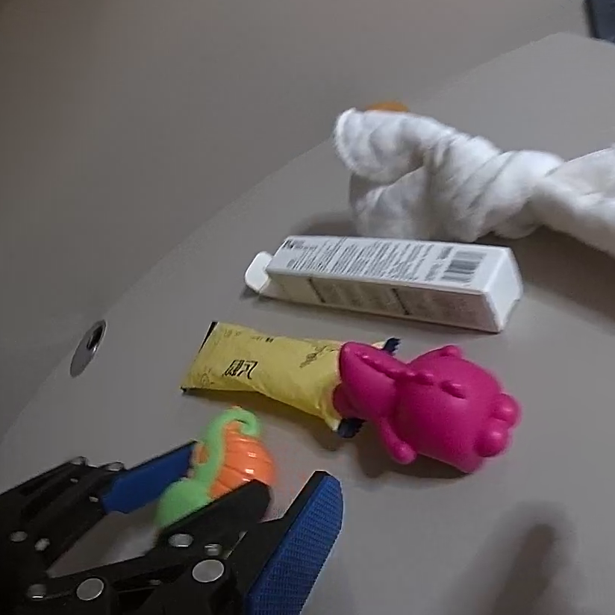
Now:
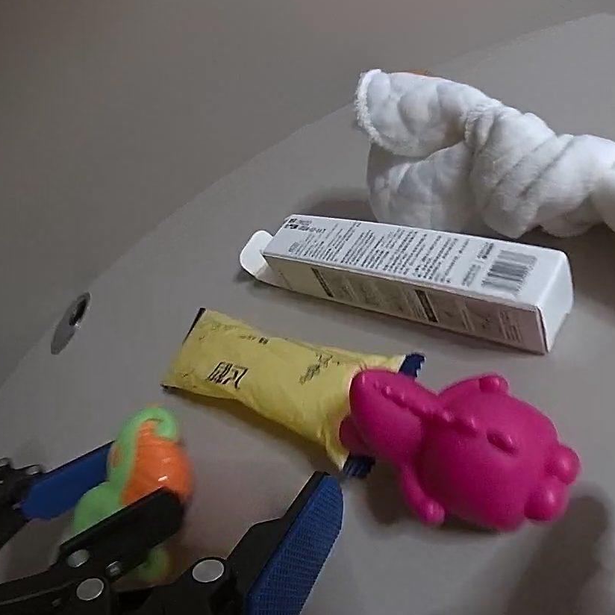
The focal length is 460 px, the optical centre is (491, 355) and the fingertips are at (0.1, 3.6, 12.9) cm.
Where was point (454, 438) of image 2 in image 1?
[417, 389]
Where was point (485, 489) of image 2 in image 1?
[443, 430]
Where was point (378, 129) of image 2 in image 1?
[355, 160]
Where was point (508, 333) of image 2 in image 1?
[466, 317]
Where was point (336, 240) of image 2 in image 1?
[326, 254]
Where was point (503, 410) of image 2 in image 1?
[455, 367]
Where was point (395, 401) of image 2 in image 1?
[372, 365]
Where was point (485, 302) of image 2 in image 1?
[445, 292]
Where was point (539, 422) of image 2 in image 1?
[485, 377]
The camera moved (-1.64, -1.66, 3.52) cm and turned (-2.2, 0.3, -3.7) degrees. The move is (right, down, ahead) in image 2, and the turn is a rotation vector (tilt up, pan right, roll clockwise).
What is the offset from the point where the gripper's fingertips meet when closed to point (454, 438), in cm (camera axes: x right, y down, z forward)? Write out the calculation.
In image 1: (417, 389)
Lens distortion: small
Without the rotation = (417, 389) rotated by (2.2, -0.3, 3.7) degrees = (413, 366)
Parallax in y = 366 - 438 = -72 px
Pixels from centre = 366 - 355 = 11 px
Depth = (focal length · move down - pixels from centre · move ahead) / parallax = (460 · (-1.66) - 11 · 3.52) / (-72) = (-763.6 - 38.72) / (-72) = -802.32 / (-72) = 11.1 cm
Right of the camera = (x - centre x) · depth / focal length = (454 - 491) · 11.1 / 460 = -0.9 cm
Down from the camera = (y - centre y) · depth / focal length = (438 - 355) · 11.1 / 460 = 2.0 cm
From the fingertips = (right, down, depth) - fingertips = (-0.9, 2.0, 11.1) - (0.1, 3.6, 12.9) = (-1.0, -1.6, -1.8) cm
Would closing now pinch that exact spot? no
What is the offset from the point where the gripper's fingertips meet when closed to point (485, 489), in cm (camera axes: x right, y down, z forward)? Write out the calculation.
In image 1: (443, 430)
Lens distortion: small
Without the rotation = (443, 430) rotated by (2.2, -0.3, 3.7) degrees = (437, 409)
Parallax in y = 409 - 489 = -80 px
Pixels from centre = 409 - 355 = 54 px
Depth = (focal length · move down - pixels from centre · move ahead) / parallax = (460 · (-1.66) - 54 · 3.52) / (-80) = (-763.6 - 190.08) / (-80) = -953.68 / (-80) = 11.9 cm
Right of the camera = (x - centre x) · depth / focal length = (485 - 491) · 11.9 / 460 = -0.2 cm
Down from the camera = (y - centre y) · depth / focal length = (489 - 355) · 11.9 / 460 = 3.5 cm
From the fingertips = (right, down, depth) - fingertips = (-0.2, 3.5, 11.9) - (0.1, 3.6, 12.9) = (-0.3, -0.1, -1.0) cm
Would closing now pinch that exact spot? yes
